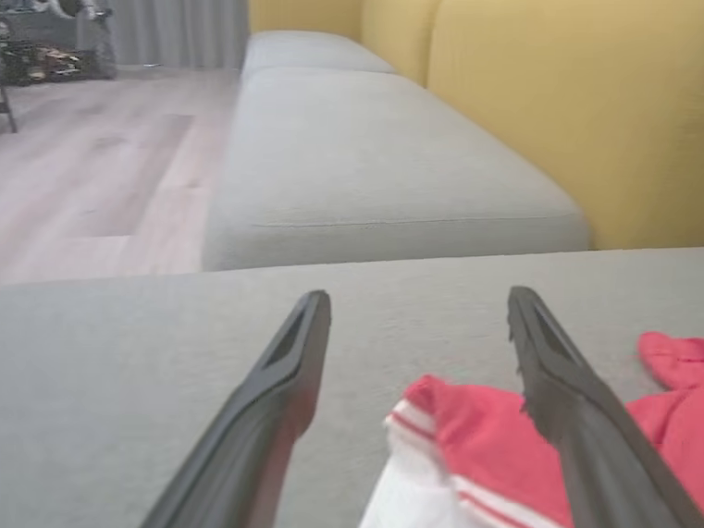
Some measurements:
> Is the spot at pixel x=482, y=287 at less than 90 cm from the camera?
yes
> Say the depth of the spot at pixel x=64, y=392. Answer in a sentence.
The distance between the lens and the spot at pixel x=64, y=392 is 28.9 cm.
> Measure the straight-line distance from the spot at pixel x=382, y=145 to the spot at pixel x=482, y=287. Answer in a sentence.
A straight line from the spot at pixel x=382, y=145 to the spot at pixel x=482, y=287 would be 43.6 cm long.
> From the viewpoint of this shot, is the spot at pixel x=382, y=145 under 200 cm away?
yes
